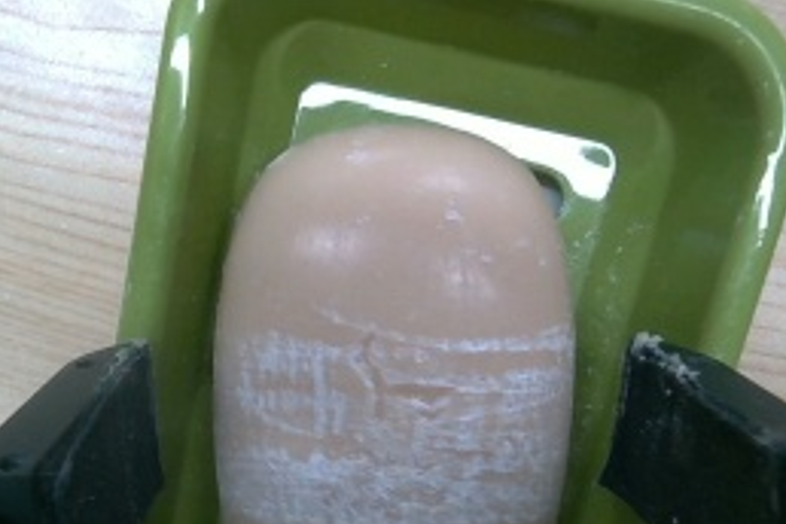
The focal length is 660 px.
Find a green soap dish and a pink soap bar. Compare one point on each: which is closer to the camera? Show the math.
Green soap dish: at (711, 135), depth: about 10.6 cm
Pink soap bar: at (397, 394), depth: about 8.1 cm
Comparison: 8.1 < 10.6
Answer: pink soap bar
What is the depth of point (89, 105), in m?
0.129
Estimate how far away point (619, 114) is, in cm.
11.6
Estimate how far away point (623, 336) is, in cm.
10.7
